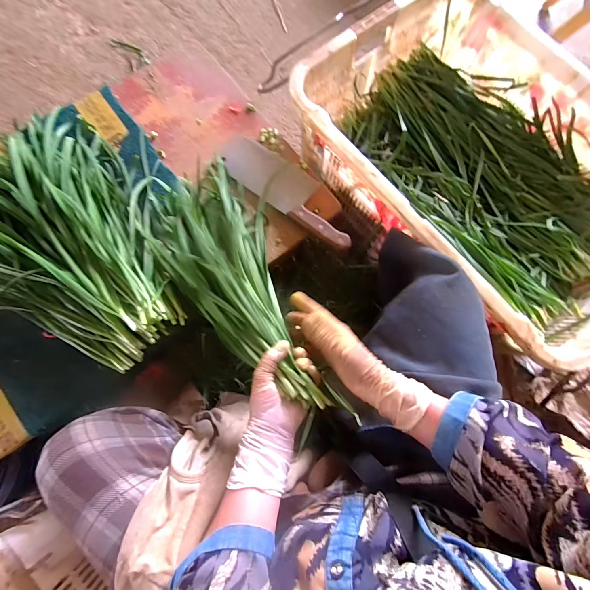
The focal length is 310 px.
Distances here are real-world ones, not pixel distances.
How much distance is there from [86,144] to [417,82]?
71.5cm

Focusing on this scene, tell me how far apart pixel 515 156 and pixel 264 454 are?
2.584ft

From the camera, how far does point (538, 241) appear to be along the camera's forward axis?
24.83 inches

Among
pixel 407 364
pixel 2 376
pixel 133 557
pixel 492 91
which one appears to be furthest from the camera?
pixel 492 91

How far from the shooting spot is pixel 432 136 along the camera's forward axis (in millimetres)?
679

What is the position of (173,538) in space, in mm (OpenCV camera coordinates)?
(-127, 256, 323)

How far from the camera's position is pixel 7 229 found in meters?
0.50

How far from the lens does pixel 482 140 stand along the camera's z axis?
68.1 cm

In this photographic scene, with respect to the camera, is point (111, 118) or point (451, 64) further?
point (451, 64)

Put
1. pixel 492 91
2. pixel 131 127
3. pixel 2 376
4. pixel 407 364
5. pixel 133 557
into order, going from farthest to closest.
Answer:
pixel 492 91 > pixel 131 127 > pixel 2 376 > pixel 407 364 > pixel 133 557

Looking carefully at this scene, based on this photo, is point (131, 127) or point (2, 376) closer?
point (2, 376)

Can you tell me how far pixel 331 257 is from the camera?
0.86m

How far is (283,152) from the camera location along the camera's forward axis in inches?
23.31

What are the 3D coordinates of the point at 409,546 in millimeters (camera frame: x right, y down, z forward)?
(106, 232, 282)

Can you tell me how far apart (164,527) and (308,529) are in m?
0.15

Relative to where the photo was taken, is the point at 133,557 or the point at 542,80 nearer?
the point at 133,557

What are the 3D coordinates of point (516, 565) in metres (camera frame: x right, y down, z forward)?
(0.154, 0.188, 0.213)

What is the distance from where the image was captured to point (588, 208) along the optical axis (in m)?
0.64

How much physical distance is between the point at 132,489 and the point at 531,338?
565mm

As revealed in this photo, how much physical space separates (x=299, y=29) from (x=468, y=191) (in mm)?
946

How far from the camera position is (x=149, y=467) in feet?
1.15

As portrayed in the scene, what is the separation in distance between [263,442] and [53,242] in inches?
17.39

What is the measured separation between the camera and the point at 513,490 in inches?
11.12
